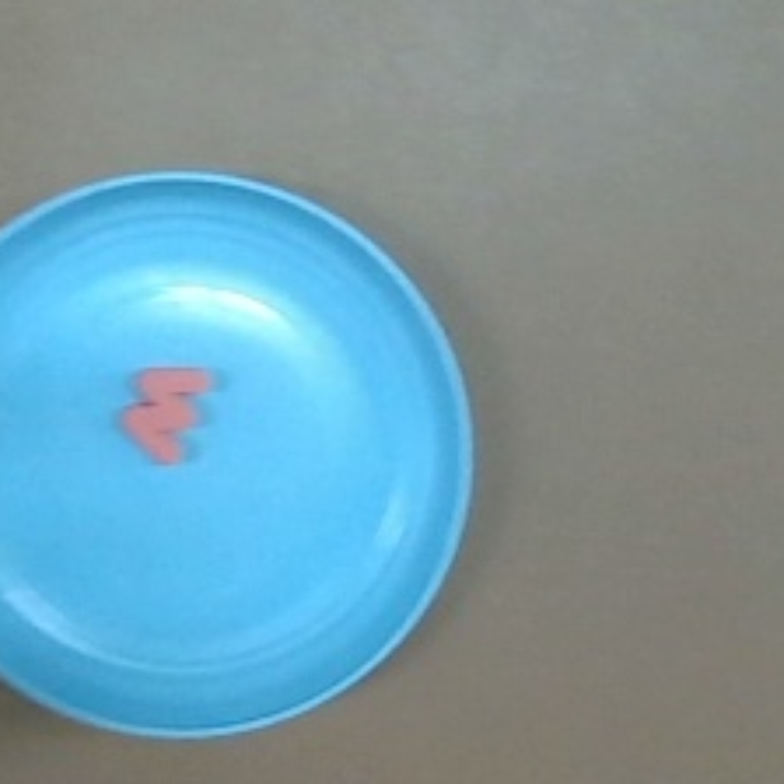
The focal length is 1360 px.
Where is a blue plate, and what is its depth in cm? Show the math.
Pixel: (183, 456)
Endpoints: (178, 176), (178, 736)
Span in pixels = 736 - 176 = 560 px
Actual span ≈ 19.7 cm
Distance = focal length · actual span / span in pixels = 1360 · 19.7 / 560 = 47.8 cm
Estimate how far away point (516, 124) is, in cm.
47.6
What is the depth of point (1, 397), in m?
0.468
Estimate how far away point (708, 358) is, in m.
0.505
